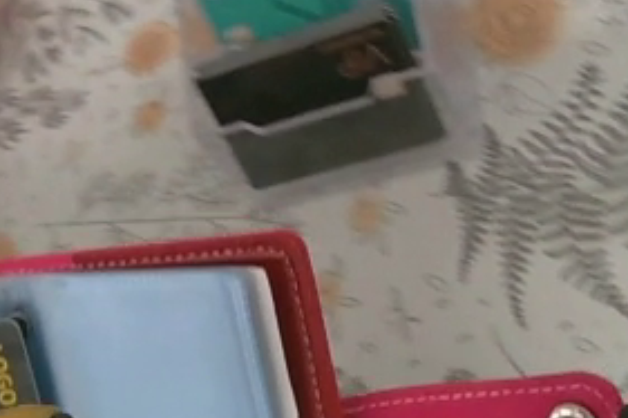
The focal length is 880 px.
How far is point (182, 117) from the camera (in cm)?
41.8
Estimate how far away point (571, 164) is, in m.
0.322
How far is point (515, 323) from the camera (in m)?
0.313
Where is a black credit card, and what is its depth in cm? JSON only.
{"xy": [318, 68], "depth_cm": 33.5}
